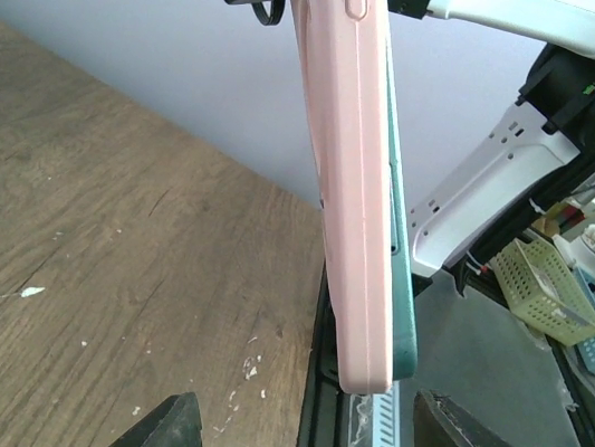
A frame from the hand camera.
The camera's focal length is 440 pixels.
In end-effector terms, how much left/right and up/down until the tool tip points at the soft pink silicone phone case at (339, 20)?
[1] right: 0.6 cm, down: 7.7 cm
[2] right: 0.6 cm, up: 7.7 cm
2
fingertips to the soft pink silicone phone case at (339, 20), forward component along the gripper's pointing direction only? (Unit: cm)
1.4 cm.
